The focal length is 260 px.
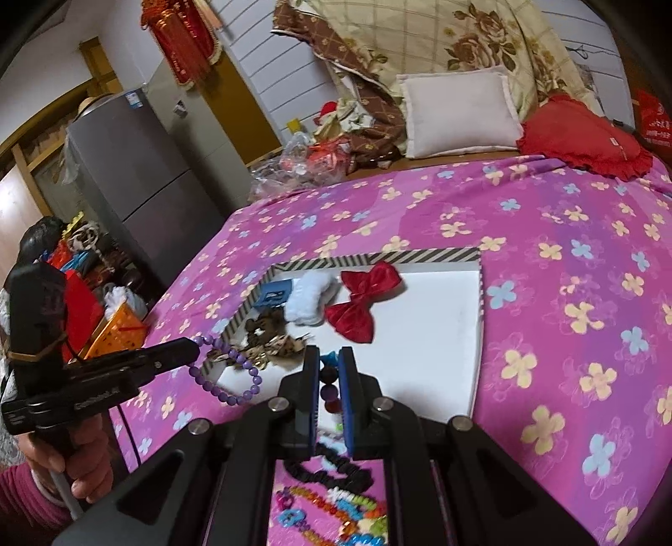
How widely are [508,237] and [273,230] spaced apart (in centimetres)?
55.9

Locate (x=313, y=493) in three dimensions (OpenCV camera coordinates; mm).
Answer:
(-10, 181, 173)

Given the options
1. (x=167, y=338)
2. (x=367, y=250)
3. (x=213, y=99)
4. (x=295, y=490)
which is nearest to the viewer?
(x=295, y=490)

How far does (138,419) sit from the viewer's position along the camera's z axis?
1.152 feet

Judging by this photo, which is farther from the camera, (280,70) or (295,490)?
(280,70)

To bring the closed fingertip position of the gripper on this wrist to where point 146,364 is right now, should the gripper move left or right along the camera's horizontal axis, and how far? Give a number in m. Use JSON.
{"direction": "left", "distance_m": 0.118}

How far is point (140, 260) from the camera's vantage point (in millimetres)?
1194

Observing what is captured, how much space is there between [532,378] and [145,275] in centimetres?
162.4

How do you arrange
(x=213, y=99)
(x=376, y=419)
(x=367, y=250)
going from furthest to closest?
(x=213, y=99) → (x=367, y=250) → (x=376, y=419)

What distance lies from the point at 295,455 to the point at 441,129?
864 millimetres

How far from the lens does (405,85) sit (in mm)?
696

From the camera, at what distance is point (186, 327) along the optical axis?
0.509m

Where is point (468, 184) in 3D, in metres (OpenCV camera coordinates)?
(0.249, -0.178, 0.368)

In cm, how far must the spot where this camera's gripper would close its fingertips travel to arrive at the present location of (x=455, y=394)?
14.0

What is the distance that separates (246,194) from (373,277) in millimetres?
1584

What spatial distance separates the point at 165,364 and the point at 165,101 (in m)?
2.051

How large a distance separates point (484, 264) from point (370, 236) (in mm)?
195

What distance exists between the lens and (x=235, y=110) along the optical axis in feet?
3.665

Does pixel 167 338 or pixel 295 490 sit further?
pixel 167 338

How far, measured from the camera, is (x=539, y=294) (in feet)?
0.678

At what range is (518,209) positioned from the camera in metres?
0.308

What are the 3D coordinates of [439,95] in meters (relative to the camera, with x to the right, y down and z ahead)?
(0.384, -0.639, 0.614)

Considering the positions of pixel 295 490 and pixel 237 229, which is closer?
pixel 295 490

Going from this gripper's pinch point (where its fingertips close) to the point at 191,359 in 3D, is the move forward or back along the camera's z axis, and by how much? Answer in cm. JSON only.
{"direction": "forward", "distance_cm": 4.2}

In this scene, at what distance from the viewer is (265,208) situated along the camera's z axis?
2.828 feet

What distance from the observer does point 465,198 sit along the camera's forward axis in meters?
0.371

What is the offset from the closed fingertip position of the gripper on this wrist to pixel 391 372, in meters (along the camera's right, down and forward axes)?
(0.065, 0.047, 0.108)
